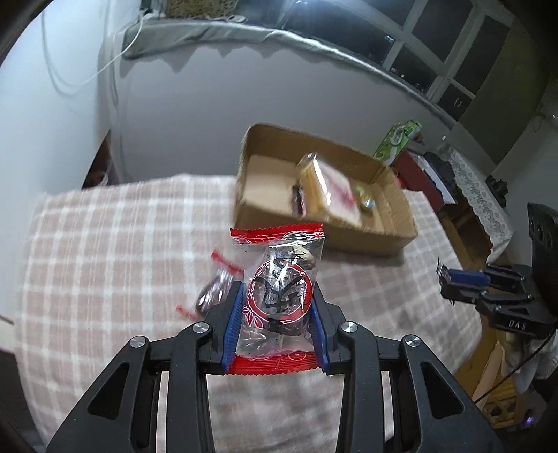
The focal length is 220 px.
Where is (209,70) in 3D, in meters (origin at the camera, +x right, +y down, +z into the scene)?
(-0.184, -0.452, 0.456)

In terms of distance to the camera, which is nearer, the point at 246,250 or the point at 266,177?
the point at 246,250

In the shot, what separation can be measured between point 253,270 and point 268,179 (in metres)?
0.227

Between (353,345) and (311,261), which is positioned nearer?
(353,345)

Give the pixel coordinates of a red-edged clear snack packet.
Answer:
(279, 296)

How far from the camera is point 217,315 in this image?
0.087 m

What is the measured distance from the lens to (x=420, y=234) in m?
0.369

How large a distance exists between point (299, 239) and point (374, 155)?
3.298ft

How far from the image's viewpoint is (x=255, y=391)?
0.163 metres

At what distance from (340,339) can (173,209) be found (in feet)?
0.793

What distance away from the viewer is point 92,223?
0.200 meters

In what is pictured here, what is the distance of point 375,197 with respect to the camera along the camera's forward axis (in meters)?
0.366

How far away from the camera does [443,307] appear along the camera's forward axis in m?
0.279

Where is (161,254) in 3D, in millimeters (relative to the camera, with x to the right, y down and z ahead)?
(-125, 25, 214)

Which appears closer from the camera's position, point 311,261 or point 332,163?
point 311,261

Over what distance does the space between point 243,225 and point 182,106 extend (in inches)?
20.96

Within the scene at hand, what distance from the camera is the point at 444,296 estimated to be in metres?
0.157

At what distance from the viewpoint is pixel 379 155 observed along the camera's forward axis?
35.22 inches
